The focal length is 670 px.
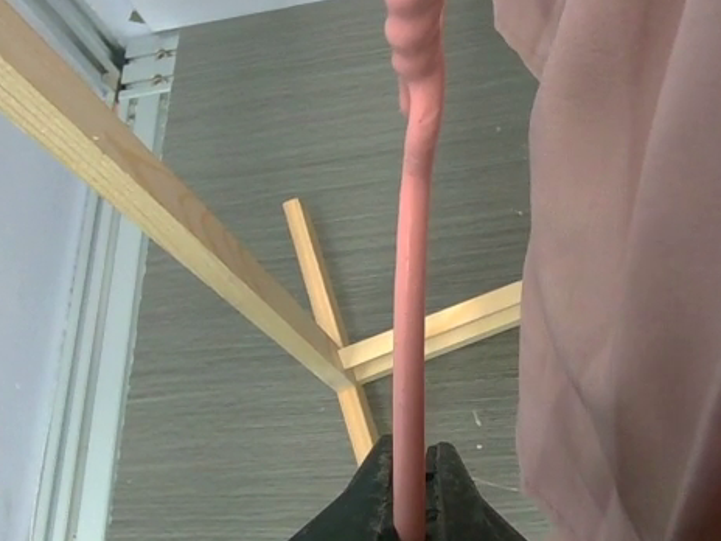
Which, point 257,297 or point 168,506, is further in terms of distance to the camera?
point 168,506

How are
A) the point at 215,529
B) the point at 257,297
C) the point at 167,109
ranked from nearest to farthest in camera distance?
the point at 257,297 → the point at 215,529 → the point at 167,109

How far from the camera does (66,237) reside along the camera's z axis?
0.558m

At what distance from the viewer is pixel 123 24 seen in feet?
1.964

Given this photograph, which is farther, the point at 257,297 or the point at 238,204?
the point at 238,204

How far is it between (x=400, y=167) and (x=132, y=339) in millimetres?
225

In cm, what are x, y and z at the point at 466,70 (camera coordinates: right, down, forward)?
(7.7, -14.2, 48.3)

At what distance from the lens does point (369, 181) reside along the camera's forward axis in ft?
1.541

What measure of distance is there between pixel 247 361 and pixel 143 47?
0.293m

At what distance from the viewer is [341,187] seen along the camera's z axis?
1.560 ft

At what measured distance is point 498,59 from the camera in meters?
0.478

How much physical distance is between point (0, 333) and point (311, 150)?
25.3 cm

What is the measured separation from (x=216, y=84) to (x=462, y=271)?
25.2cm

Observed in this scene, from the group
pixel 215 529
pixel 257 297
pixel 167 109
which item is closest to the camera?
pixel 257 297

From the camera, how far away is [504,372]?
397mm

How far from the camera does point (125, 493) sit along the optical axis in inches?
17.49

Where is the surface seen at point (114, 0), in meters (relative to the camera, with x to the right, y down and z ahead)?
(-0.209, -0.230, 0.612)

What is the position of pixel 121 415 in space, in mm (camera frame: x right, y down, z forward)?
(-161, 100, 468)

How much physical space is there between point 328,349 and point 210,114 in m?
0.240

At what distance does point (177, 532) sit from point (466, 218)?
27.3 cm

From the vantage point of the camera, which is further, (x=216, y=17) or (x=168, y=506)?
(x=216, y=17)

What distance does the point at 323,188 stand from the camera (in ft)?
1.573

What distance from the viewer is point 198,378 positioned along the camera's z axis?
1.500 ft
